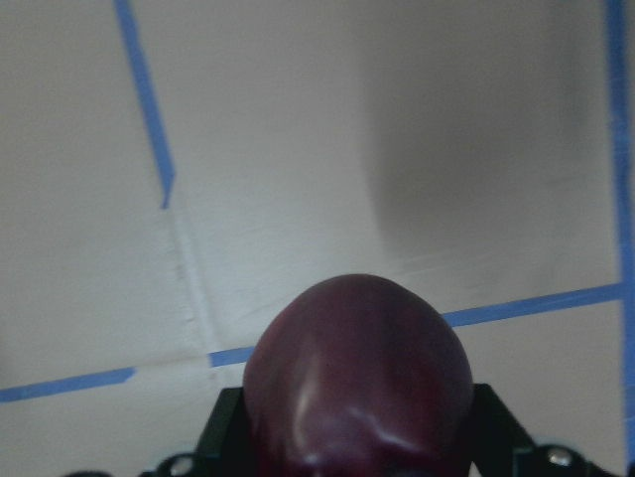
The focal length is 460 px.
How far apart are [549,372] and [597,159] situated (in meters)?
0.126

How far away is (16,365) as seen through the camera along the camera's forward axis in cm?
30.6

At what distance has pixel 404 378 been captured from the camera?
0.400ft

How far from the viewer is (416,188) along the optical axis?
0.255 meters

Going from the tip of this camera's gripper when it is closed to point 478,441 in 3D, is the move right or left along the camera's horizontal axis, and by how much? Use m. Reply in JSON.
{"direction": "right", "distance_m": 0.032}

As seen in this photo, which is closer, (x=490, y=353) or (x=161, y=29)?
(x=161, y=29)

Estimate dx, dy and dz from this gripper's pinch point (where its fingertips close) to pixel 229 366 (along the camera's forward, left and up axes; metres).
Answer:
(0.133, 0.069, -0.023)

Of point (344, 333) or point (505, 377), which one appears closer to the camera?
point (344, 333)

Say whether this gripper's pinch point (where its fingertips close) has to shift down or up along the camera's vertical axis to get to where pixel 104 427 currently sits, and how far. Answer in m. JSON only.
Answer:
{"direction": "down", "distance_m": 0.071}

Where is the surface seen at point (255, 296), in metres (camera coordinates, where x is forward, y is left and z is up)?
(0.280, 0.039, -0.035)

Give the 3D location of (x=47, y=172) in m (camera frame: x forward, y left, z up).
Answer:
(0.271, 0.160, 0.039)

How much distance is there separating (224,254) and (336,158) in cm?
8.7

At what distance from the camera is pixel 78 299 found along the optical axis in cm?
29.0

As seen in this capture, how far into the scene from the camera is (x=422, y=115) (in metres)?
0.245

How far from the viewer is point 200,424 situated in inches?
12.04

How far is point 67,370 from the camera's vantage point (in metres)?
0.304

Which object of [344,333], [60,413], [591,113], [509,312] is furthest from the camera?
[60,413]

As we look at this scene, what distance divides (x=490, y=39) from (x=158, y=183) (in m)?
0.195

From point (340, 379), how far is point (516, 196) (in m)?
0.177

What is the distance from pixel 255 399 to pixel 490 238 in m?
0.177

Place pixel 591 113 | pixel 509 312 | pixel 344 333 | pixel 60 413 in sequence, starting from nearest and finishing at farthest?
pixel 344 333
pixel 591 113
pixel 509 312
pixel 60 413

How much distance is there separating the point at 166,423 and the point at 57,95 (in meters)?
0.214

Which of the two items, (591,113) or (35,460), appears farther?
(35,460)

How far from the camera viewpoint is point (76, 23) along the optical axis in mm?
248

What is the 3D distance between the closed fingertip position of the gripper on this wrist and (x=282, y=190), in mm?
137

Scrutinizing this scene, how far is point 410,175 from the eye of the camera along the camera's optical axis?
254 millimetres

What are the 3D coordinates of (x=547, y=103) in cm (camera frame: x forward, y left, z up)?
(23.9, -11.8, 7.0)
